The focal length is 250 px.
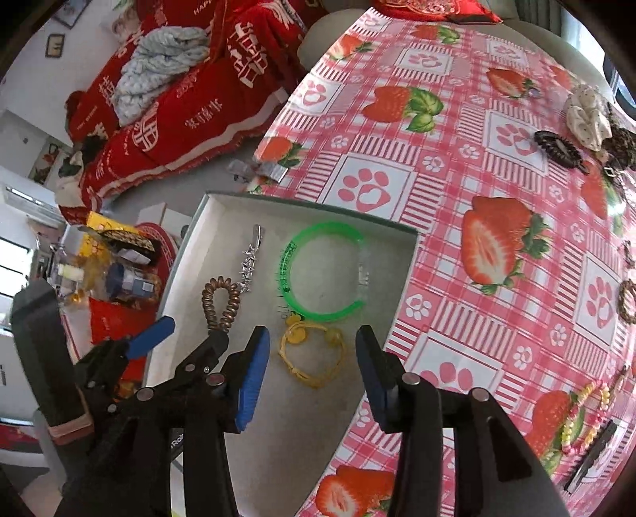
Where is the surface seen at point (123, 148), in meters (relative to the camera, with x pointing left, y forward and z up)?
(1.076, 0.958, 0.703)

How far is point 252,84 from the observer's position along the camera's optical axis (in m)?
0.65

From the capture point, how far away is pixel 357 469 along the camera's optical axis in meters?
0.15

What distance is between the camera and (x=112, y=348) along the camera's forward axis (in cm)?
14.4

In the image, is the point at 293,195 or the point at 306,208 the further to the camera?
the point at 293,195

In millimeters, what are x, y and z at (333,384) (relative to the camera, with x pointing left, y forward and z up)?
(-16, 167, -83)

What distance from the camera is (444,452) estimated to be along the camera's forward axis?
0.13 m

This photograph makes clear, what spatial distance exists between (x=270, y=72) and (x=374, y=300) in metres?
0.84

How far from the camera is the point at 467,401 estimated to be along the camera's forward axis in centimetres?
6.4

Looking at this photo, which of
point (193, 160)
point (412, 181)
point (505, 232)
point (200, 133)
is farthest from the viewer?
point (193, 160)

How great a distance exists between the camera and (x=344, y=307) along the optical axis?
17.8cm

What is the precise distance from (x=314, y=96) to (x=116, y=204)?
2.25 metres

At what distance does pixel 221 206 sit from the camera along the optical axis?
24.3 cm

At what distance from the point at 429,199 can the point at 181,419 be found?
0.21 meters

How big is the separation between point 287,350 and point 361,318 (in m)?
0.06

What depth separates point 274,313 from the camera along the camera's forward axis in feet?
0.65

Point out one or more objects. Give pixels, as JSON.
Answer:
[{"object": "shallow grey box", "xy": [398, 285]}, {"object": "cream scrunchie", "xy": [588, 117]}, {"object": "copper coil hair tie", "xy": [221, 303]}, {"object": "yellow cord bracelet", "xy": [312, 354]}, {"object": "green bangle", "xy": [322, 273]}, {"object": "beaded strand", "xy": [584, 414]}]

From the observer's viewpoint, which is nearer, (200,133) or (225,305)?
(225,305)
